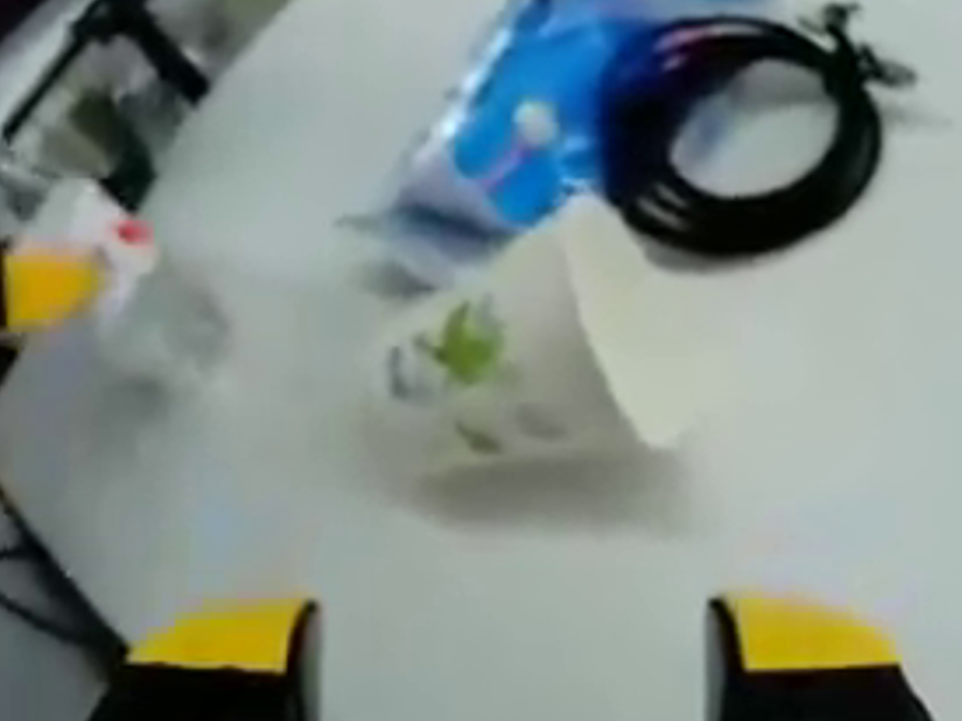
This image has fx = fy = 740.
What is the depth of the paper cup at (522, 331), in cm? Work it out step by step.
Real size ≈ 5.8 cm
Edge pixels: (513, 243), (537, 459)
Size in pixels = √((537 - 513)² + (459 - 243)²) = 217 px
Depth = focal length · real size / size in pixels = 740 · 5.8 / 217 = 19.8 cm
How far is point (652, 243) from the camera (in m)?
0.264
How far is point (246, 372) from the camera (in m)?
0.339
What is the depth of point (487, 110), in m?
0.298
